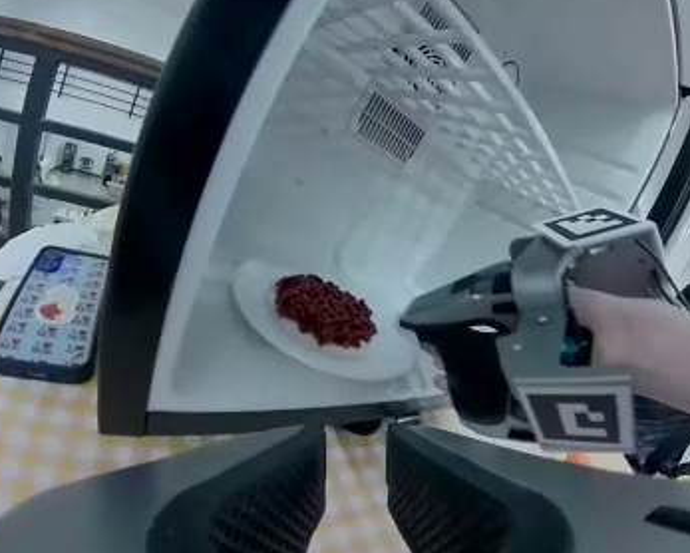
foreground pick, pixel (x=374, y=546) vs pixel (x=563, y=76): Pixel (x=374, y=546).
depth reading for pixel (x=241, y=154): 80 millimeters.
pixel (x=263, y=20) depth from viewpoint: 62 millimeters.
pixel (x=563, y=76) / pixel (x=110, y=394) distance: 547 millimeters.
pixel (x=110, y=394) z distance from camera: 102 millimeters.
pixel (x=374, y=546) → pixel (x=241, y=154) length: 228 millimeters.
